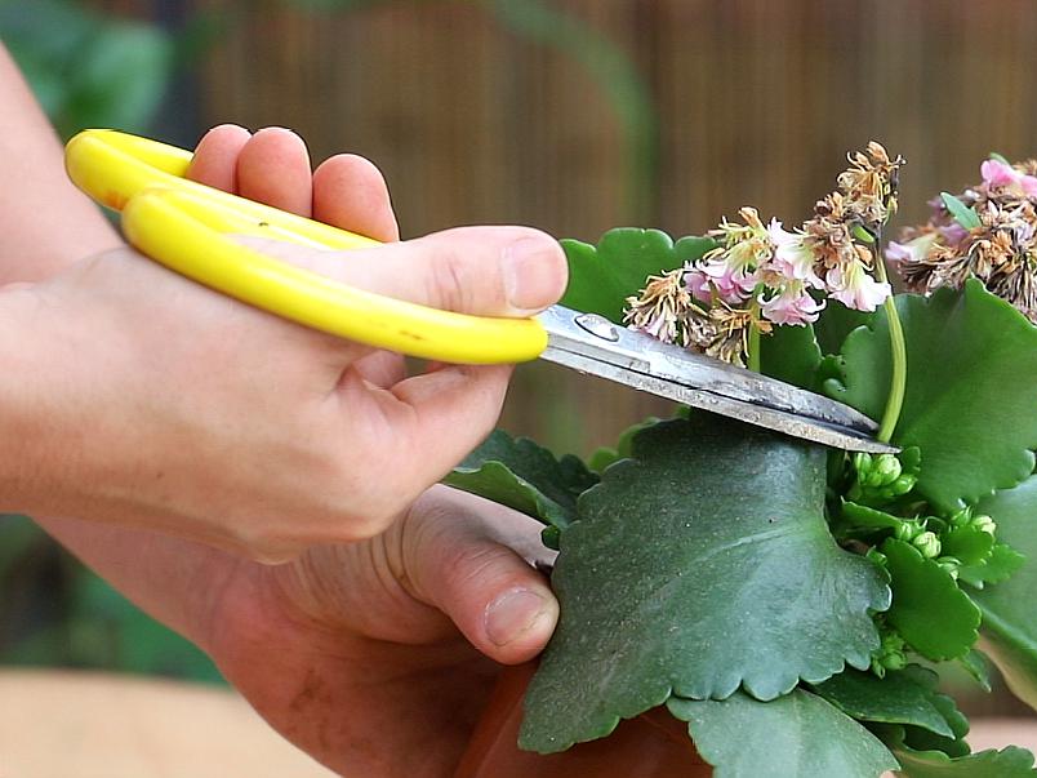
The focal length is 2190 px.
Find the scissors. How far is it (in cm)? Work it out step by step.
Position in the image: (400, 323)
Edges: (72, 179), (893, 450)
Apparent span = √((893 - 72)² + (450 - 179)²) = 865 px
Actual span ≈ 16.9 cm
Depth = focal length × actual span / apparent span = 2190 × 16.9 / 865 = 42.8 cm
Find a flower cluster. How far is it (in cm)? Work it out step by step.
Position in the image: (775, 270)
Edges: (650, 333), (894, 203)
Apparent span = √((894 - 650)² + (333 - 203)²) = 276 px
Actual span ≈ 5.8 cm
Depth = focal length × actual span / apparent span = 2190 × 5.8 / 276 = 46.0 cm
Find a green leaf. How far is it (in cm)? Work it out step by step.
Position in the image: (698, 582)
Edges: (525, 699), (823, 499)
Apparent span = √((823 - 525)² + (699 - 499)²) = 359 px
Actual span ≈ 7.5 cm
Depth = focal length × actual span / apparent span = 2190 × 7.5 / 359 = 45.8 cm
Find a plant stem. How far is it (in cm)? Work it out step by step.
Position in the image: (894, 356)
Edges: (878, 235), (889, 440)
Apparent span = √((889 - 878)² + (440 - 235)²) = 205 px
Actual span ≈ 4.5 cm
Depth = focal length × actual span / apparent span = 2190 × 4.5 / 205 = 48.1 cm
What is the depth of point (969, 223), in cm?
47.6
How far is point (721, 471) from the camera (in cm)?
47.4
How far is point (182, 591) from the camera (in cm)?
61.8
